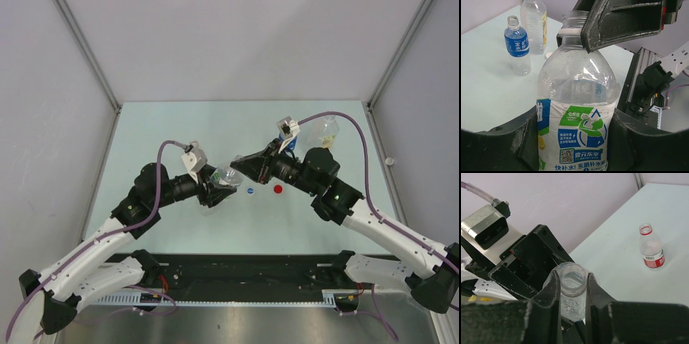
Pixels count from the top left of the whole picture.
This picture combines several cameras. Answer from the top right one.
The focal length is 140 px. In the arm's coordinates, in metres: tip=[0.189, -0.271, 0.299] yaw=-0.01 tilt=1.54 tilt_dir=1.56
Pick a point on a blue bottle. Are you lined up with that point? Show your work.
Blue bottle: at (518, 46)
Going straight down, the gripper lands at: (574, 103)
Gap right in the picture ≈ -0.148 m
Gap up in the picture ≈ 0.260 m
Picture right, in the arm's axes = (cos(yaw), sin(yaw)) = (cos(-0.01), sin(-0.01)) = (1.000, -0.010)
Picture up, in the arm's axes = (-sin(yaw), cos(yaw)) = (0.010, 1.000)
Move = gap right × picture right + gap up × picture up = -0.148 × (1.000, -0.010) + 0.260 × (0.010, 1.000) = (-0.145, 0.261) m
New position = tip + move = (0.189, -0.271) + (-0.145, 0.261) = (0.044, -0.010) m
Distance to move = √((-0.145)² + 0.261²) = 0.299 m
Lined up (within 0.02 m)? 0.299 ≥ 0.02, so no
